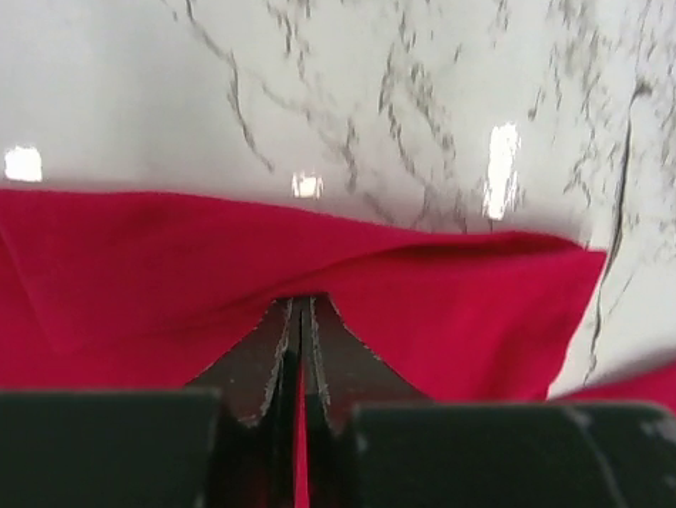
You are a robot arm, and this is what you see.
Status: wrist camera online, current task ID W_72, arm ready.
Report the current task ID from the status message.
The current task ID is W_72.
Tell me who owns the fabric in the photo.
Can't tell from the photo
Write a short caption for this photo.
Gripper over red fabric on a marbled surface
Based on this photo, what's the distance between the red cloth at column 128, row 266 and the surface at column 433, row 460? Tell me briefly.
Approximately 11.5 cm.
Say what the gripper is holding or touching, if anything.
The gripper's fingertips appear to be at the red fabric, but it's unclear whether they are gripping it.
